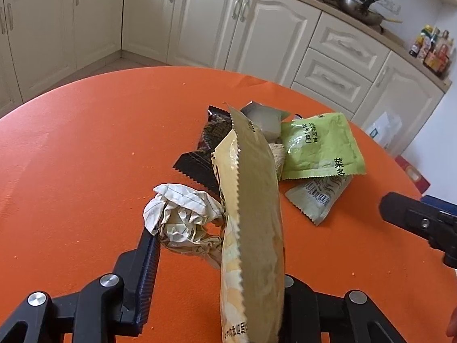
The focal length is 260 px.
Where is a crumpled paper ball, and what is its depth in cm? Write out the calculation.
Pixel: (181, 218)
Endpoints: (176, 253), (199, 190)
Size in the image = sqrt((199 - 176)**2 + (253 - 190)**2) = 67 px
True size ~ 2.8 cm
Depth = focal length * true size / size in the image = 260 * 2.8 / 67 = 10.9 cm
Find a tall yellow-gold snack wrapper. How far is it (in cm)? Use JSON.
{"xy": [250, 231], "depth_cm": 7.8}
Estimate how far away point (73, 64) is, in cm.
140.8
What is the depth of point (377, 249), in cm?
21.2
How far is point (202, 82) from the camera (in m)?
0.357
